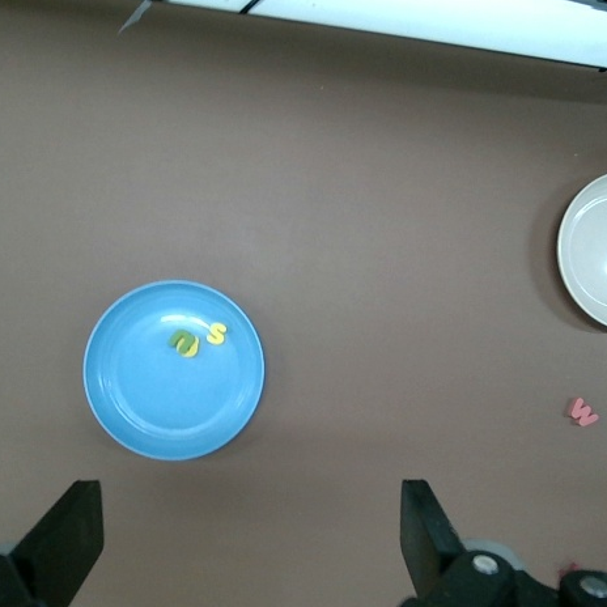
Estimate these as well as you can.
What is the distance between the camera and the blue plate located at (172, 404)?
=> I'd say 22.6 in.
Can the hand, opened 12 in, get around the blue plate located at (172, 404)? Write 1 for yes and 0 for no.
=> 1
